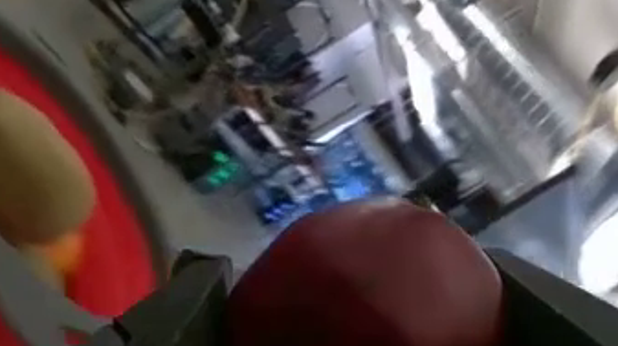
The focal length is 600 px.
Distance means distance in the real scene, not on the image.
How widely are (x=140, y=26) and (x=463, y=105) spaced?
9.775 feet

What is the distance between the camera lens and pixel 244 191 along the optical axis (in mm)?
5762

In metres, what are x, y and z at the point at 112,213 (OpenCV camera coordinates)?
(-0.122, 0.025, 0.369)

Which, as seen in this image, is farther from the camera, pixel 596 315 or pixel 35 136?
pixel 35 136

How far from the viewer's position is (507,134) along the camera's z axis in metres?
4.80

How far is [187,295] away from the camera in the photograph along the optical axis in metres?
0.08

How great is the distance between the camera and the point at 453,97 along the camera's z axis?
5.06 meters

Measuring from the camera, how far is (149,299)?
83 millimetres

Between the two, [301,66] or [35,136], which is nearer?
[35,136]

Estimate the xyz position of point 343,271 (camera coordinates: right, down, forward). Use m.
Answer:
(0.005, 0.013, 0.081)

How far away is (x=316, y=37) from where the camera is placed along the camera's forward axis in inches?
218.10

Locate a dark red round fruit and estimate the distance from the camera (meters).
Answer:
[365,335], 0.077 meters

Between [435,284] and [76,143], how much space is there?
33.4 centimetres

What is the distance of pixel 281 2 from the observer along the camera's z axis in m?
5.30

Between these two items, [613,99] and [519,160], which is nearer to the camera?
[613,99]

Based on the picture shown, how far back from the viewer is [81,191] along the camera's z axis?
0.868 ft

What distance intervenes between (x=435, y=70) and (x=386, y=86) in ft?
1.92

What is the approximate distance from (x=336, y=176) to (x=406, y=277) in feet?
18.62
